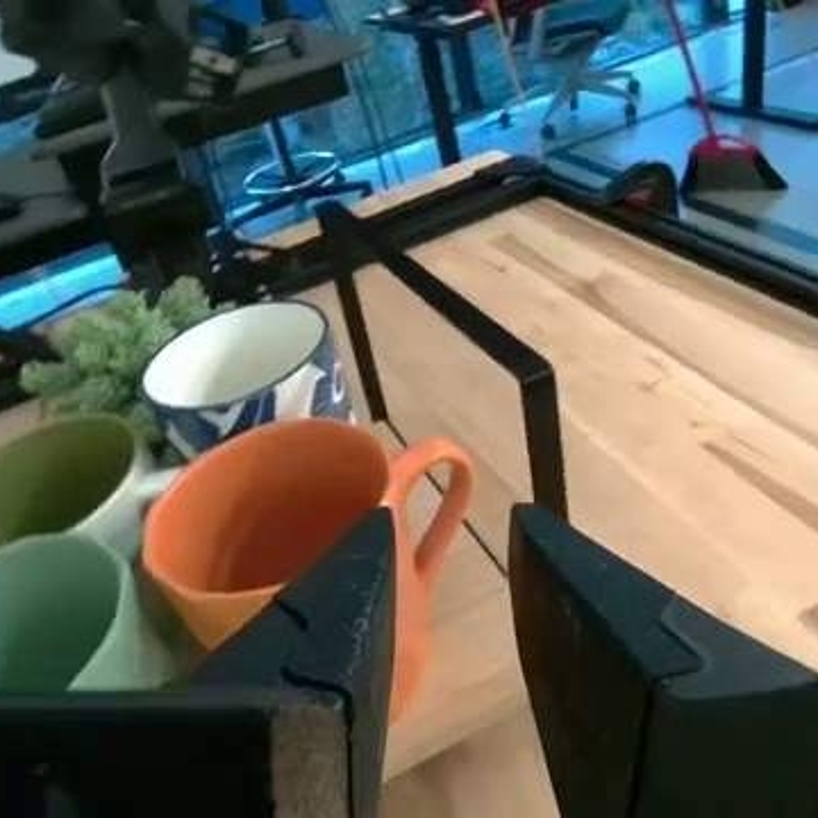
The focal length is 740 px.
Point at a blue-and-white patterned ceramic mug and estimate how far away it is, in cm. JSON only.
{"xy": [246, 371], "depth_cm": 33.3}
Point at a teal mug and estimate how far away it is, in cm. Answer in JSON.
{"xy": [30, 625], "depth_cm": 26.6}
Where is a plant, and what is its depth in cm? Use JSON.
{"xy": [110, 339], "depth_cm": 40.8}
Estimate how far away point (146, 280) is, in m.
0.68
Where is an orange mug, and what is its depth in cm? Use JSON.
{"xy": [266, 498], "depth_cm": 28.8}
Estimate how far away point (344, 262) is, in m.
0.38
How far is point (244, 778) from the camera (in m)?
0.04
